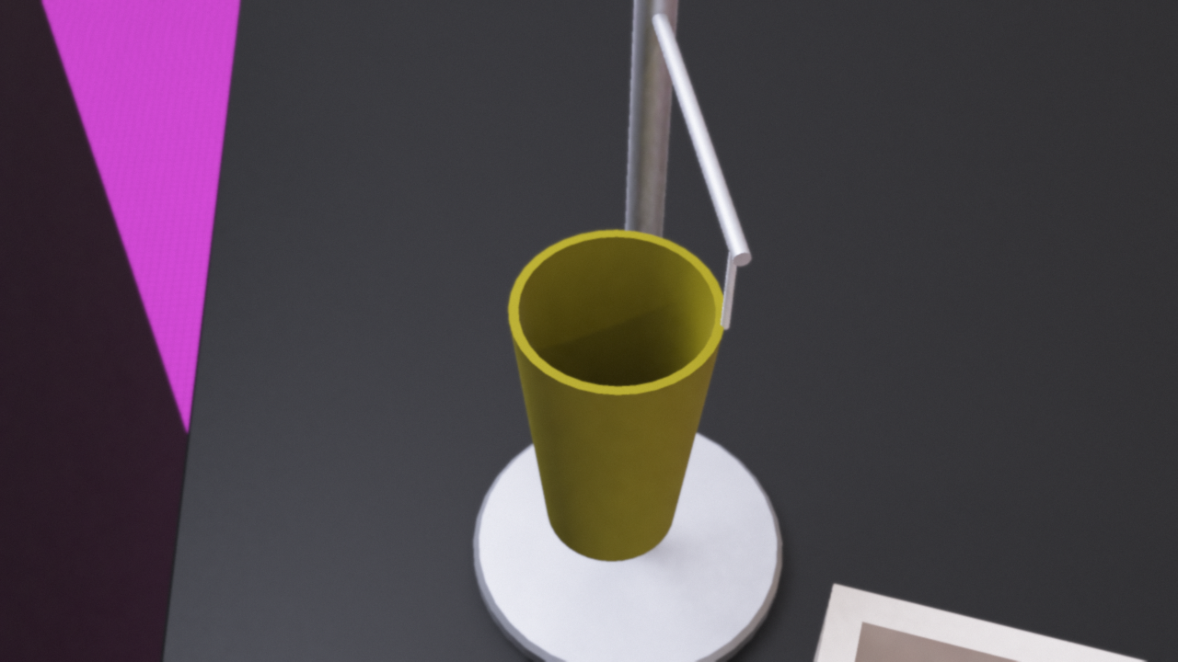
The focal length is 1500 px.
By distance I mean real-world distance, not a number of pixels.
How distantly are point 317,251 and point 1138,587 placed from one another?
0.49 m

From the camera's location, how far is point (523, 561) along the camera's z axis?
0.73m

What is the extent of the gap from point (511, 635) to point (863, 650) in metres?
0.26

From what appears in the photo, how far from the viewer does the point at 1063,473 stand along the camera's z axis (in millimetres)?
786

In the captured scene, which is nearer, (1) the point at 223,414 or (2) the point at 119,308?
(1) the point at 223,414

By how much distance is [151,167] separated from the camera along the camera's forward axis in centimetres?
224.1

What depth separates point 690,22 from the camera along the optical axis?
1022 mm

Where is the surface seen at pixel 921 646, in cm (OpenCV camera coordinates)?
(10.7, 10.2, 48.4)

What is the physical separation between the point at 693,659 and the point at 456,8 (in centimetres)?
51.8

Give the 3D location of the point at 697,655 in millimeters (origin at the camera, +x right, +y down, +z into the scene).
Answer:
(51, 152, 702)

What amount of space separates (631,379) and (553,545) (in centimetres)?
24.3

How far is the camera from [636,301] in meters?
0.49

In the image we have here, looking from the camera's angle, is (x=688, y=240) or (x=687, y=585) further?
(x=688, y=240)

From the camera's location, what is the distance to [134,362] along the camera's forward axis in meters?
1.46

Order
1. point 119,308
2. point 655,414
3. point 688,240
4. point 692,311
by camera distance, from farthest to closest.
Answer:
1. point 119,308
2. point 688,240
3. point 692,311
4. point 655,414

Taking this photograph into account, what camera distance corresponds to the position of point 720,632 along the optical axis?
710 millimetres

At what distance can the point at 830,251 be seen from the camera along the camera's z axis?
0.89 m
